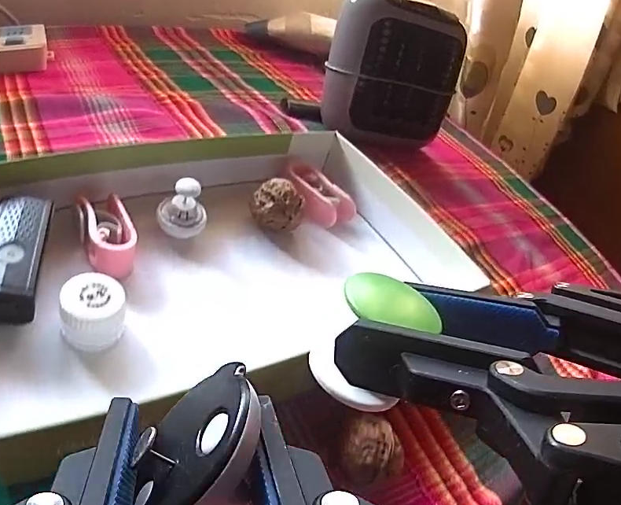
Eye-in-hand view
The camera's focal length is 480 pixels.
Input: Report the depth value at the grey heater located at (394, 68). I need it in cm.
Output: 36.7cm
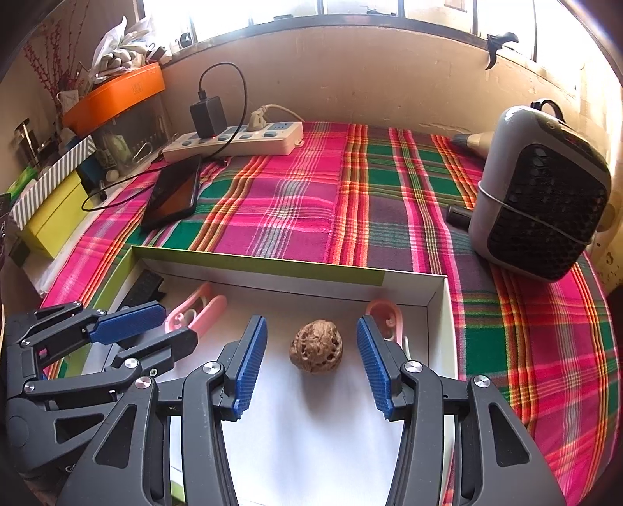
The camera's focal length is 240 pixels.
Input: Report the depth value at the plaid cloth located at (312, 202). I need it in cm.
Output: 22.6cm
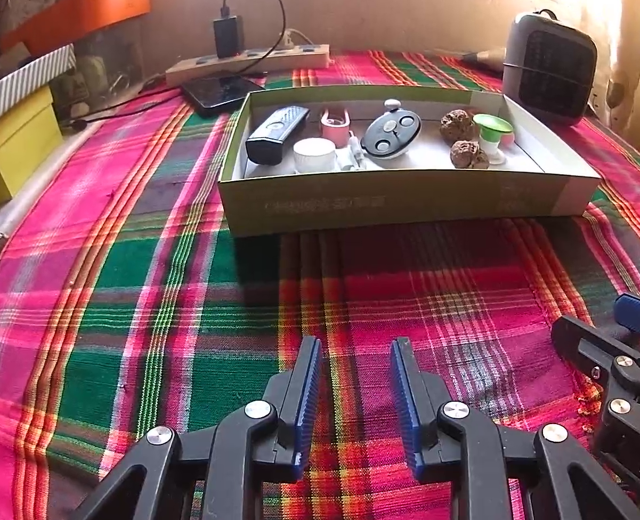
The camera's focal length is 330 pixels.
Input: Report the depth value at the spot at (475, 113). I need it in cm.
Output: 25.9cm
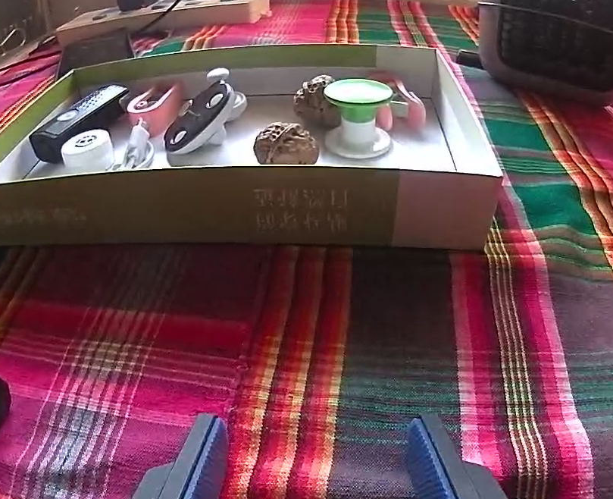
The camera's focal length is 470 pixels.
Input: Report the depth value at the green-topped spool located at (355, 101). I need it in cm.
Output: 20.7cm
